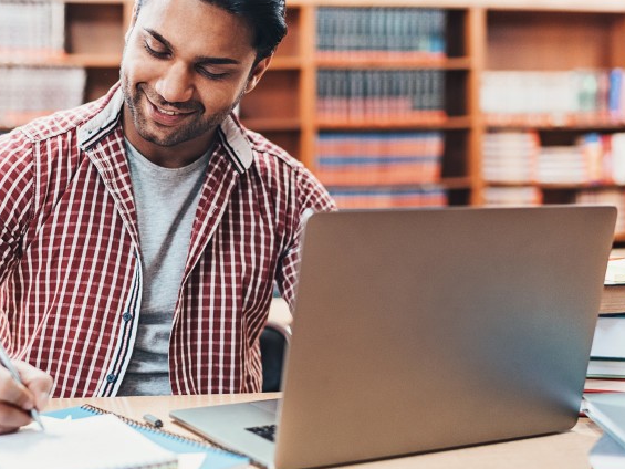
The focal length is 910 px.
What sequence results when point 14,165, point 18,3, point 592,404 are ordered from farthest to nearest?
point 18,3, point 14,165, point 592,404

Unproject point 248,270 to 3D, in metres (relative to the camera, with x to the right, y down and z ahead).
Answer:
(-0.10, 0.06, 1.44)

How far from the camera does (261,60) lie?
1450 millimetres

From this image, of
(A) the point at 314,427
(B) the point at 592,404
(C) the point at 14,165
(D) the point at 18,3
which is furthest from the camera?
(D) the point at 18,3

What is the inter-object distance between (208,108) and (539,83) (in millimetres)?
3643

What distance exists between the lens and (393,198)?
15.1ft

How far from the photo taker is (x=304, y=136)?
4.52 meters

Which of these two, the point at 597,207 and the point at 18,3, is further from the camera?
the point at 18,3

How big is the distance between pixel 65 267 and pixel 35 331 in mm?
103

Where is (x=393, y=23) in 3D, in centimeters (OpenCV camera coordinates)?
(40, -105, 451)

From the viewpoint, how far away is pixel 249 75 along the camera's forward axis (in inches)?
56.2

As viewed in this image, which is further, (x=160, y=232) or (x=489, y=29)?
(x=489, y=29)

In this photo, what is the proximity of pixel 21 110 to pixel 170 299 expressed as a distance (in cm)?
327

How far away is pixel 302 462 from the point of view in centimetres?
82

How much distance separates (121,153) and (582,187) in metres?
3.91

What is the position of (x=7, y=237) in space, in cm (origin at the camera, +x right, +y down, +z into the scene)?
(-44, 0, 129)

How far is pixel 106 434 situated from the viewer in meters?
0.86

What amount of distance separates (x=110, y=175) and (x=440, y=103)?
11.3ft

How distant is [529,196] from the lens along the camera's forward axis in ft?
15.4

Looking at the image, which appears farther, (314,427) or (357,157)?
(357,157)

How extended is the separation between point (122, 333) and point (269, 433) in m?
0.47

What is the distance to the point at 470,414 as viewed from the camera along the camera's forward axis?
0.90 meters

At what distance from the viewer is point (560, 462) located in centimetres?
89
